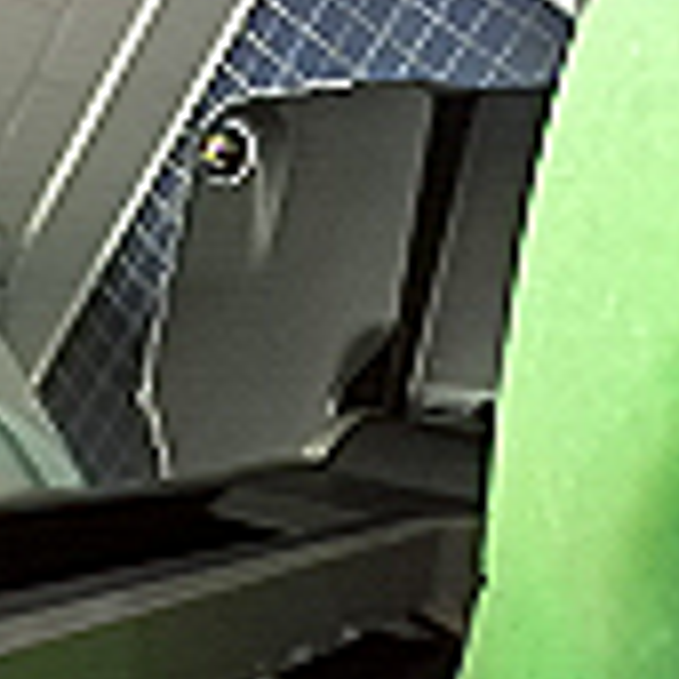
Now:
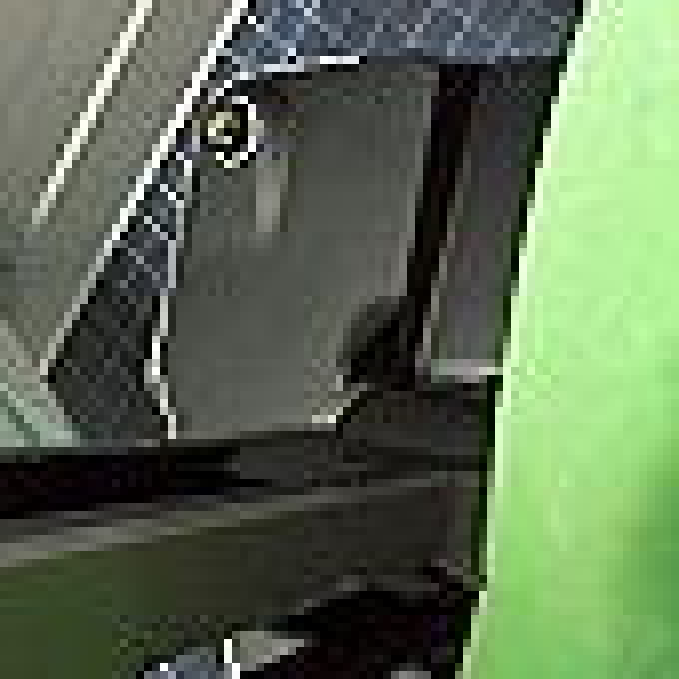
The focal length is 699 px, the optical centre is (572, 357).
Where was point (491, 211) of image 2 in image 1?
[482, 241]
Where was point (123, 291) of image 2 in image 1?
[116, 303]
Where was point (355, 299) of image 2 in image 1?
[347, 324]
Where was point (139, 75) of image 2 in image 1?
[138, 86]
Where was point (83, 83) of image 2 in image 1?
[79, 98]
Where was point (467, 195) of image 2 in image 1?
[459, 221]
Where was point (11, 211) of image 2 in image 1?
[5, 226]
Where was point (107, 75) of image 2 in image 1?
[103, 91]
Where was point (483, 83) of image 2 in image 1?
[475, 111]
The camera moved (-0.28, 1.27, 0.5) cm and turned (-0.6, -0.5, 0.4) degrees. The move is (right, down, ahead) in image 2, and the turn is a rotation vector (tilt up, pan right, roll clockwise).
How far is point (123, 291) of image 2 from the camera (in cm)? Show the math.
Same point in image 1: (116, 303)
Lens distortion: small
With the camera's turn undone = (116, 303) rotated by (0.6, 0.5, -0.4) degrees = (124, 299)
Disparity in y = 299 - 291 = 8 px, too small to triangulate
Depth ~ 101.3 cm
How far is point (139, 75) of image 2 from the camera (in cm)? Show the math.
Same point in image 1: (138, 86)
Lens distortion: small
With the camera's turn undone = (138, 86) rotated by (0.6, 0.5, -0.4) degrees = (143, 82)
Disparity in y = 82 - 75 = 7 px, too small to triangulate
Depth ~ 92.7 cm
